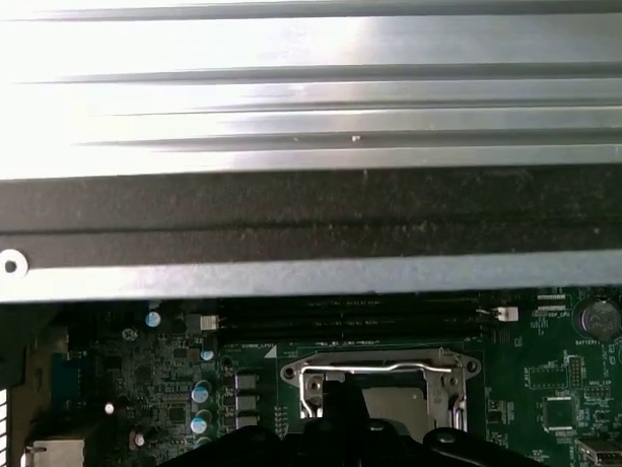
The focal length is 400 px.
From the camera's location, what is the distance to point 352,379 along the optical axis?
0.655 feet

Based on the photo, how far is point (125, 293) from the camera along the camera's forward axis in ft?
0.196

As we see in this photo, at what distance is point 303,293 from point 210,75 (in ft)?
0.701

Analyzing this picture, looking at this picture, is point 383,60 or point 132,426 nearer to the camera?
point 132,426

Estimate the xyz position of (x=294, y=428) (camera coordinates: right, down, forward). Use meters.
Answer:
(-0.008, 0.099, 0.201)

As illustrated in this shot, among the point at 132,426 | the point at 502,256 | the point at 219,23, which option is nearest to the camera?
the point at 502,256

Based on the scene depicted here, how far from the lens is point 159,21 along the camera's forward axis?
0.239m

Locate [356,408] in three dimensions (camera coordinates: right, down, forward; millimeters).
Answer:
(14, 53, 120)

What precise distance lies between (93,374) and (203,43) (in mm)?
194

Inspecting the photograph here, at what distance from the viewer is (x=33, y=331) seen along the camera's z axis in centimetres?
16.0

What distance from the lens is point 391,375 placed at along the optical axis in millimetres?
201

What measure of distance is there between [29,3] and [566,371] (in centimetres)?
36.5

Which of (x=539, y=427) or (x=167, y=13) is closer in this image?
(x=539, y=427)

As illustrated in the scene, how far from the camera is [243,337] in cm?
20.5

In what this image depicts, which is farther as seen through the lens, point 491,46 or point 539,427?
point 491,46

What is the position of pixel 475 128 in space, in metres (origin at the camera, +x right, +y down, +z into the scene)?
(0.099, -0.063, 0.241)

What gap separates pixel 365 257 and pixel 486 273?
18 millimetres

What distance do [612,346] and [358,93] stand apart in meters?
0.196

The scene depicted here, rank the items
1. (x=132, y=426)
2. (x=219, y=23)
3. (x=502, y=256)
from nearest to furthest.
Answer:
(x=502, y=256)
(x=132, y=426)
(x=219, y=23)

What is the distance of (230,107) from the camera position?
0.239m

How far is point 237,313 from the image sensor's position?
0.205 m

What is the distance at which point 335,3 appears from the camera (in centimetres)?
23.7

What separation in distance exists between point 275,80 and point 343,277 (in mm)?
204
